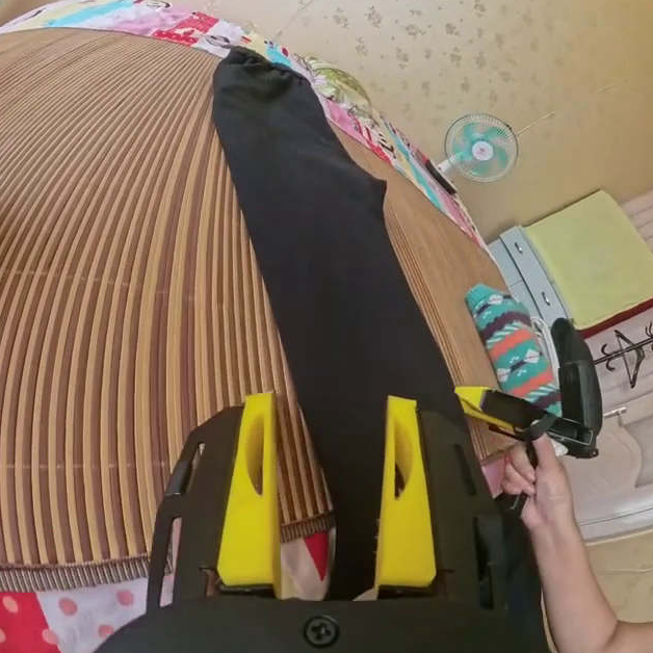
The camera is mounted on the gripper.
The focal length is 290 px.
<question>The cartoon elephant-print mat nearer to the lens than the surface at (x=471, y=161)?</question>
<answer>I'd need a view that shows the cartoon elephant-print mat, and this one doesn't.</answer>
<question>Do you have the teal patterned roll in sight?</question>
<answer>yes</answer>
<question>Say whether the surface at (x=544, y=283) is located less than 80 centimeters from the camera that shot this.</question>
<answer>no</answer>
